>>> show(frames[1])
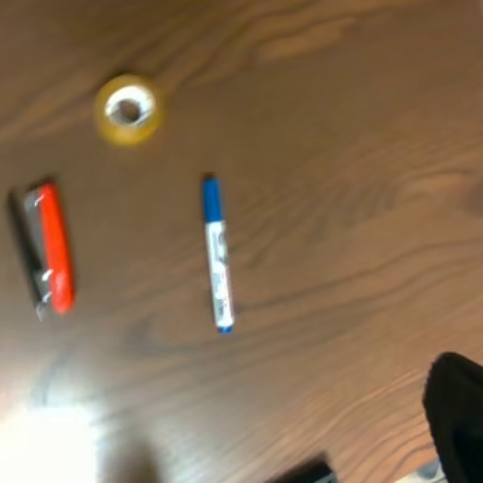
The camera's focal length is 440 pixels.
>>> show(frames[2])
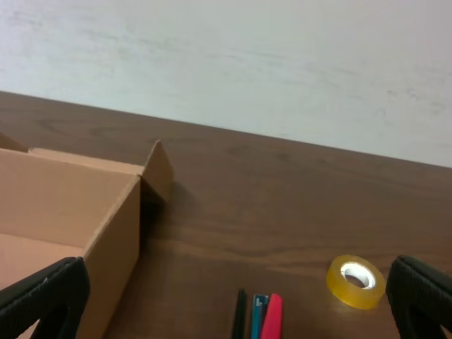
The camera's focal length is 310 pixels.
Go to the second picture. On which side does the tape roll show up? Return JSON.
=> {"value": "right"}
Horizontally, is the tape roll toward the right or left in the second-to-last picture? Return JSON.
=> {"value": "left"}
